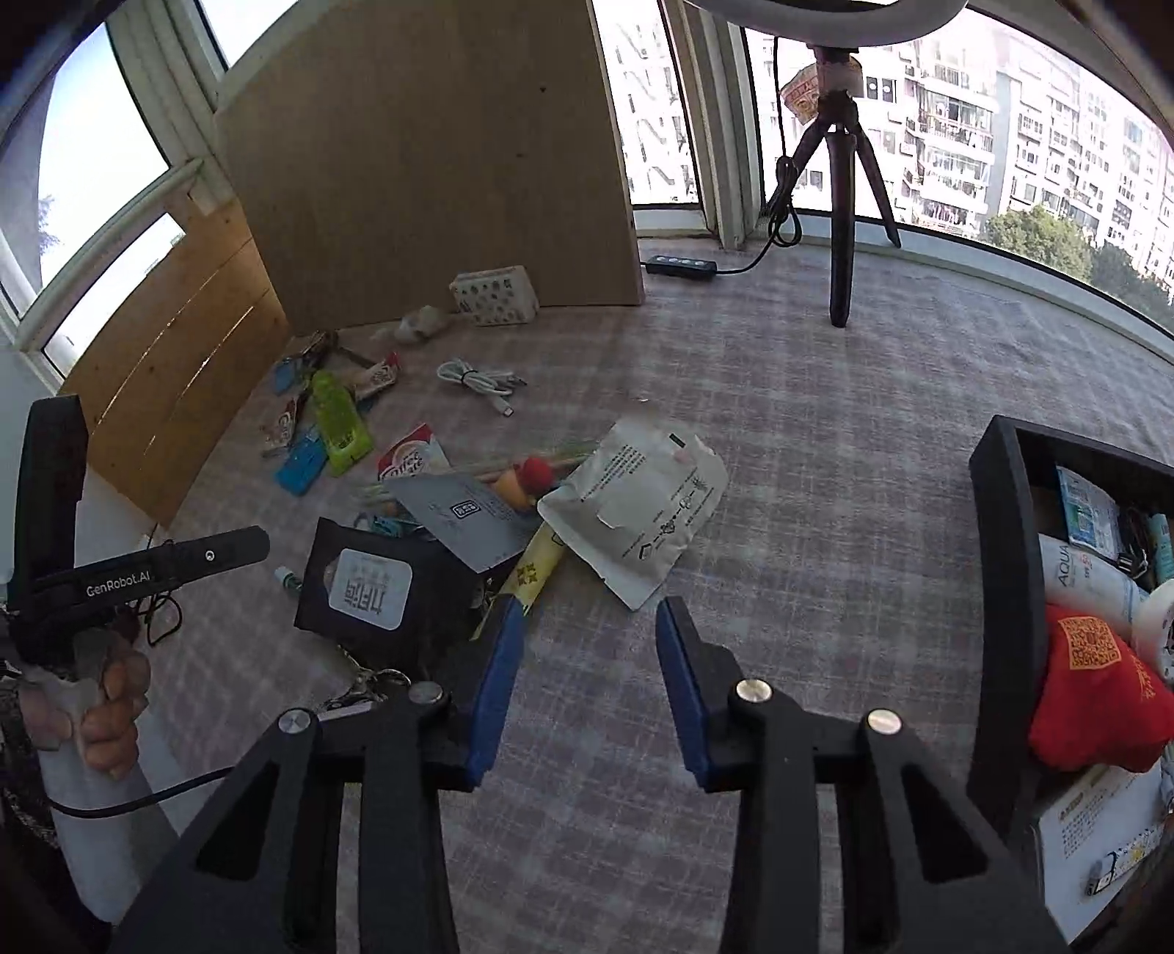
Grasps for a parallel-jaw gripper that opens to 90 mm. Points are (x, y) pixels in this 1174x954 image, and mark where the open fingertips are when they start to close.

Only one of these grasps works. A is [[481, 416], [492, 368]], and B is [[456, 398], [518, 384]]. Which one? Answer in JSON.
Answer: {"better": "A", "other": "slips"}

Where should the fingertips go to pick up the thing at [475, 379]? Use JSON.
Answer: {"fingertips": [[464, 405], [491, 370]]}

